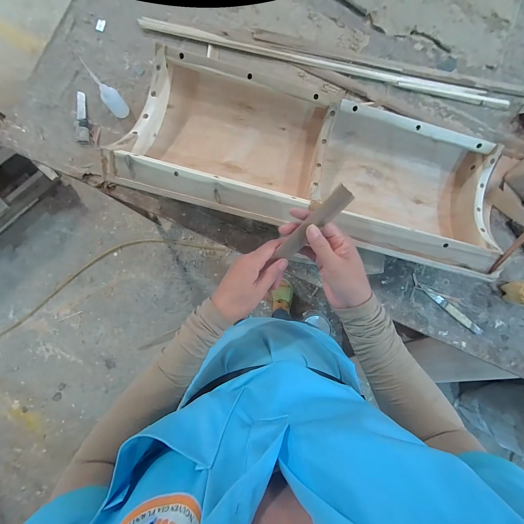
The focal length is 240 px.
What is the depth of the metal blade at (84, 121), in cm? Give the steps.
Edges: (83, 92), (83, 144)
Physical span across the view ≈ 10.6 cm
Span in pixels = 144 - 92 = 52 px
Distance from the camera = focal length * physical span / span in pixels = 240 * 10.6 / 52 = 48.9 cm
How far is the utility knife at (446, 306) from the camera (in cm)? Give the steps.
Edges: (420, 283), (481, 334)
Physical span across the view ≈ 17.5 cm
Span in pixels = sqrt((481 - 420)^2 + (334 - 283)^2) = 80 px
Distance from the camera = focal length * physical span / span in pixels = 240 * 17.5 / 80 = 52.5 cm
